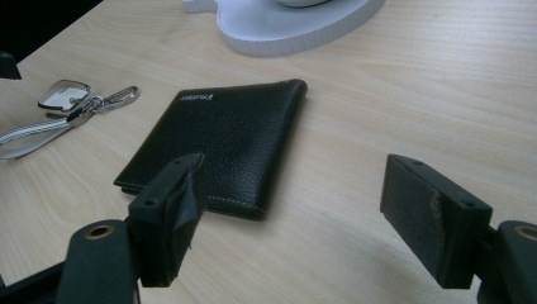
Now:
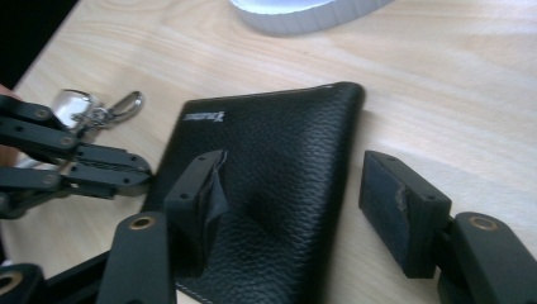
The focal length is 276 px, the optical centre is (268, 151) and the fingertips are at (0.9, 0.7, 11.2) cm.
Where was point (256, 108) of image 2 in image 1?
[235, 93]
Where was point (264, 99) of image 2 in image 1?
[240, 89]
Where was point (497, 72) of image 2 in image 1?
[377, 81]
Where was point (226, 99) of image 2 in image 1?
[212, 89]
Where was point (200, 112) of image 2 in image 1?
[194, 94]
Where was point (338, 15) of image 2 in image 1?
[294, 47]
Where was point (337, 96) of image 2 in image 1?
[289, 88]
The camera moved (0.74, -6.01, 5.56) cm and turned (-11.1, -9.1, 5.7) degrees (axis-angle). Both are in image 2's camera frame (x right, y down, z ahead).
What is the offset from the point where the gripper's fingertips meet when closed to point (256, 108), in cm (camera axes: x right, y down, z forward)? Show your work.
Match in image 1: (235, 93)
Lens distortion: small
Corrected for the turn = (235, 93) rotated by (11.1, 9.1, -5.7) degrees = (270, 36)
Parallax in y = 36 − 108 = -72 px
Pixels from centre = 36 − 151 = -115 px
Depth = (focal length × move down − pixels from centre × move ahead) ÷ parallax = (276 × (-6.01) − (-115) × 5.56) ÷ (-72) = (-1658.76 − (-639.4)) ÷ (-72) = -1019.36 ÷ (-72) = 14.2 cm
Right of the camera = (x − centre x) × depth ÷ focal length = (256 − 268) × 14.2 ÷ 276 = -0.6 cm
Down from the camera = (y − centre y) × depth ÷ focal length = (108 − 151) × 14.2 ÷ 276 = -2.2 cm
Offset = (right, down, depth) − fingertips = (-0.6, -2.2, 14.2) − (0.9, 0.7, 11.2) = (-1.5, -2.9, 3.0) cm
Would closing now pinch that exact spot? no
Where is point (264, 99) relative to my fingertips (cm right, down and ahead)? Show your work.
Match in image 1: (240, 89)
Lens distortion: small
Corrected for the turn = (240, 89) rotated by (11.1, 9.1, -5.7) degrees = (274, 31)
Parallax in y = 31 − 99 = -68 px
Pixels from centre = 31 − 151 = -120 px
Depth = (focal length × move down − pixels from centre × move ahead) ÷ parallax = (276 × (-6.01) − (-120) × 5.56) ÷ (-68) = (-1658.76 − (-667.2)) ÷ (-68) = -991.56 ÷ (-68) = 14.6 cm
Right of the camera = (x − centre x) × depth ÷ focal length = (264 − 268) × 14.6 ÷ 276 = -0.2 cm
Down from the camera = (y − centre y) × depth ÷ focal length = (99 − 151) × 14.6 ÷ 276 = -2.8 cm
Offset = (right, down, depth) − fingertips = (-0.2, -2.8, 14.6) − (0.9, 0.7, 11.2) = (-1.1, -3.5, 3.4) cm
Would closing now pinch that exact spot? no
